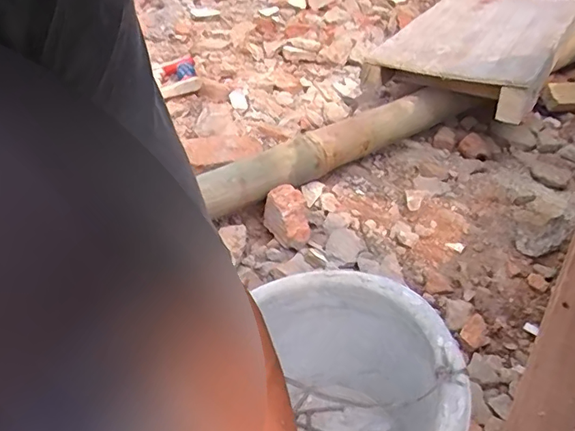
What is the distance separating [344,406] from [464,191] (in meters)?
0.465

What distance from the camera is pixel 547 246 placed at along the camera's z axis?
2.466 feet

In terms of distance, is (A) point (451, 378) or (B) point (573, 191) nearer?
(A) point (451, 378)

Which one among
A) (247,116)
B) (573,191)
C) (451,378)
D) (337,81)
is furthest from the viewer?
(337,81)

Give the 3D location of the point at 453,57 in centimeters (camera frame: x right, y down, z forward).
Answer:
(30.9, -29.3, 92.9)

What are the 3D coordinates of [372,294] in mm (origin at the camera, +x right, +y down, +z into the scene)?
(89, 83, 529)

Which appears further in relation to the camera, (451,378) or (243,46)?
(243,46)

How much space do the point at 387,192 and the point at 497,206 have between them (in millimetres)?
186

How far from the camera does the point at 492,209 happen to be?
846 millimetres

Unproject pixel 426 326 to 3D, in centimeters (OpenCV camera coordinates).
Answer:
(13.4, 10.7, 48.2)

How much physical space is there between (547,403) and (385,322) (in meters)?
0.186

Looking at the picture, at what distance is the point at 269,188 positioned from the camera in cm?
79.8

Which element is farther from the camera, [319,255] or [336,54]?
[336,54]

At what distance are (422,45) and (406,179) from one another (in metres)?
0.282

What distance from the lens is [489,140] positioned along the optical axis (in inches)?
38.74

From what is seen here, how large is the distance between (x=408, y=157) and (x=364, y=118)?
124 mm

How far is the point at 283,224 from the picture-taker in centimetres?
76.9

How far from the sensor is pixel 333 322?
0.561m

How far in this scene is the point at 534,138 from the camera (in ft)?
3.324

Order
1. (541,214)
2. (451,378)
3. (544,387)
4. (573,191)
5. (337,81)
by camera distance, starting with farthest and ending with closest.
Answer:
(337,81), (573,191), (541,214), (544,387), (451,378)

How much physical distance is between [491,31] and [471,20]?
0.081m

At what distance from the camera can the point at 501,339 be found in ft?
2.222

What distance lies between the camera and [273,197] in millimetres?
783
